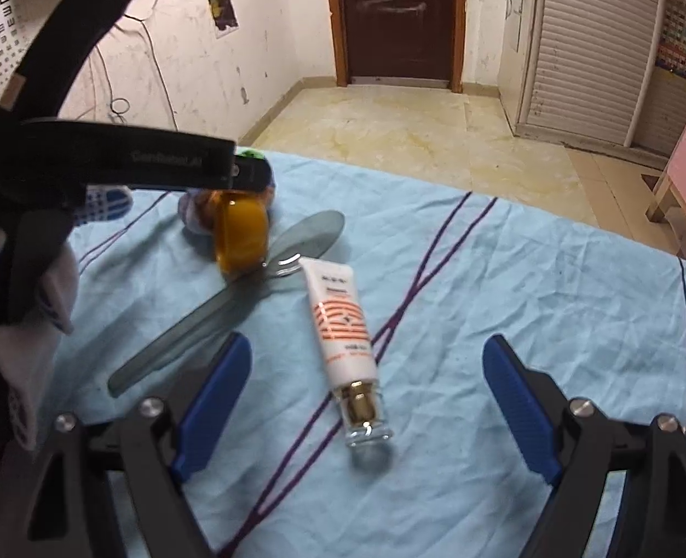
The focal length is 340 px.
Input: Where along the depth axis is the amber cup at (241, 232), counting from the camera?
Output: 0.158m
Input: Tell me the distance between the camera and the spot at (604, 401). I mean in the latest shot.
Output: 0.107m
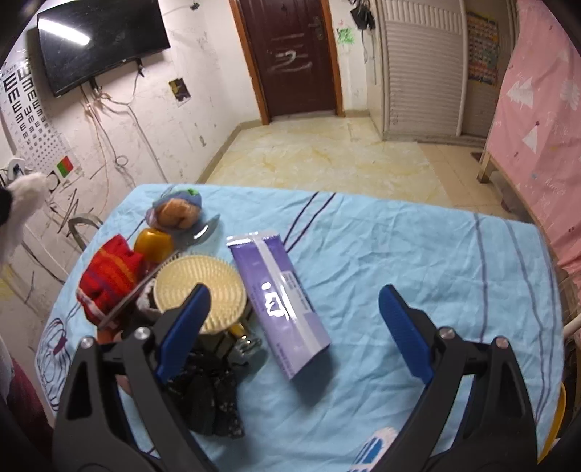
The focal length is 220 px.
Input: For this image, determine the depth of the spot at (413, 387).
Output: 0.092m
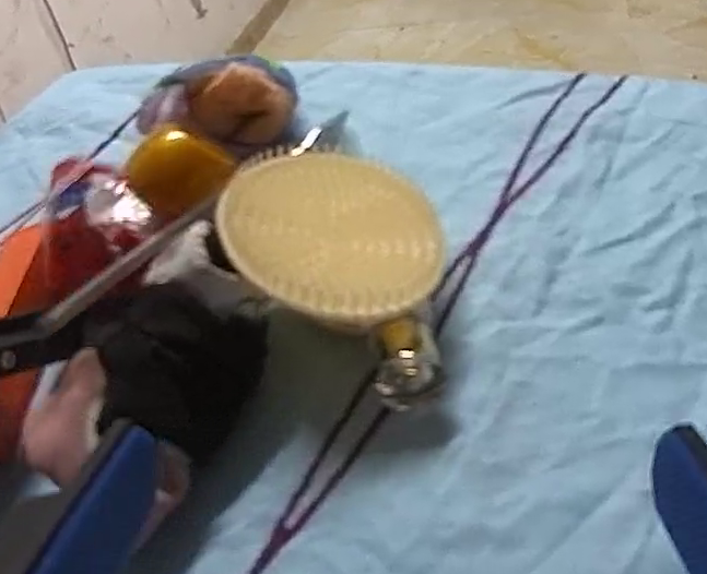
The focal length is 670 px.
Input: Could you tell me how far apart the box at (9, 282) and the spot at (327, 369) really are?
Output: 0.118m
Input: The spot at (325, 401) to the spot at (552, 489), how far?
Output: 0.065m
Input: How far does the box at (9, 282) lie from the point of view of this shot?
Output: 0.212m
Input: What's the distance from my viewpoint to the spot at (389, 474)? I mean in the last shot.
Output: 0.159m
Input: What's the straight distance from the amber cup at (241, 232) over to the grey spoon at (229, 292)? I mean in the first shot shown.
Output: 0.032m
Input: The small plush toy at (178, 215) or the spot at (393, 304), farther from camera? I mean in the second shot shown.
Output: the small plush toy at (178, 215)
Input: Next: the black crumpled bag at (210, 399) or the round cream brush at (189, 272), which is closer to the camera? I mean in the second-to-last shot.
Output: the black crumpled bag
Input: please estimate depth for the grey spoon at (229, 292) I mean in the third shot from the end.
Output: 0.168m
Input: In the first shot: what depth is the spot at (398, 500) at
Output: 0.102m
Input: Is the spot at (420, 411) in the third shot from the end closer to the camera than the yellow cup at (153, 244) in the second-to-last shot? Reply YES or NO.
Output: YES
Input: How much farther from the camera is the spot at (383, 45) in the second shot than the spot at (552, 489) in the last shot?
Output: 0.944m
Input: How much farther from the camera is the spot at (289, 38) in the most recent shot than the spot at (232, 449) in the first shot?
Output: 1.977m
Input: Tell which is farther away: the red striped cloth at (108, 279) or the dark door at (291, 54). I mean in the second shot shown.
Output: the dark door
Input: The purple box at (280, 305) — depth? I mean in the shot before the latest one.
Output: 0.120m
